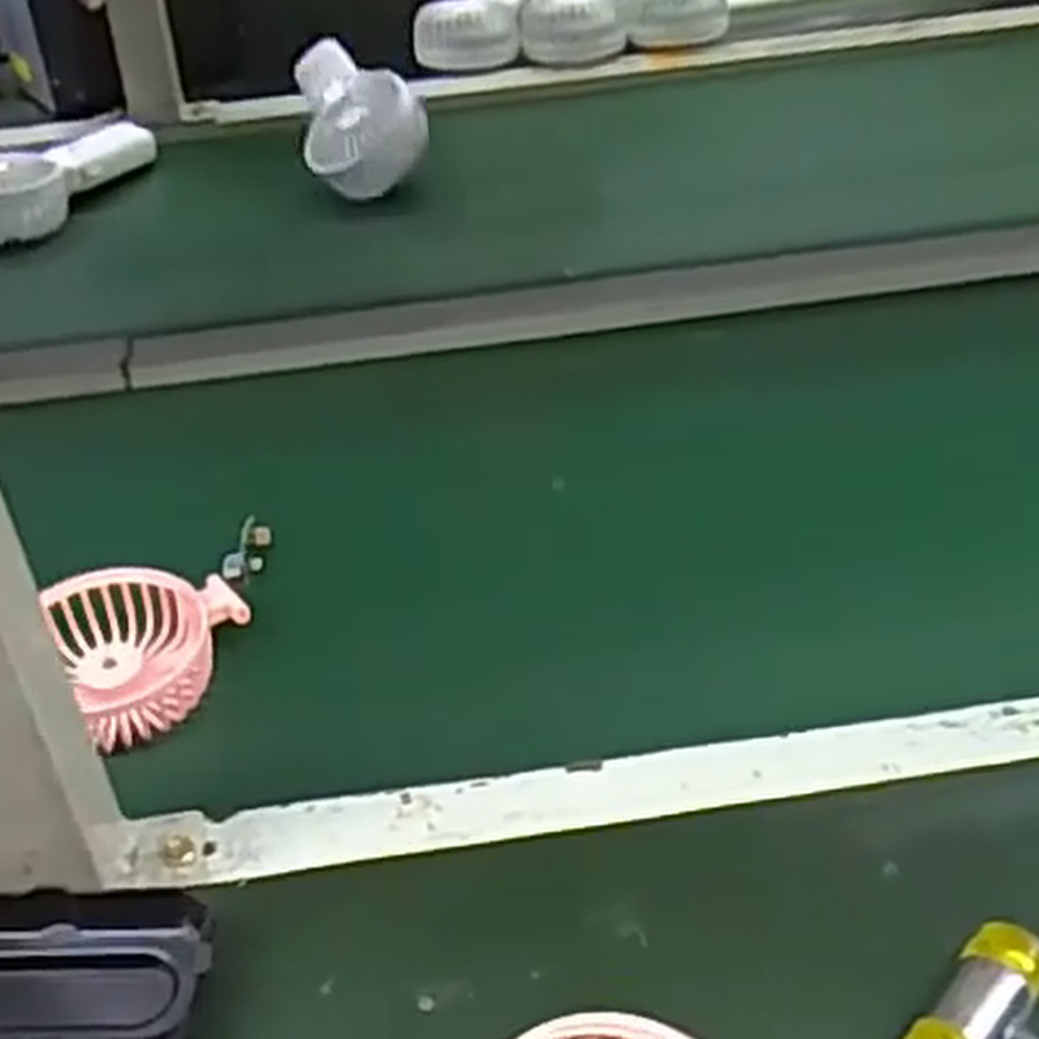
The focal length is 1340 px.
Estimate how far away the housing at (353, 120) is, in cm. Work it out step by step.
Edge pixels: (338, 40), (338, 195)
Physical span ≈ 11.5 cm
Span in pixels = 195 − 40 = 155 px
Depth = focal length × physical span / span in pixels = 1340 × 11.5 / 155 = 99.4 cm
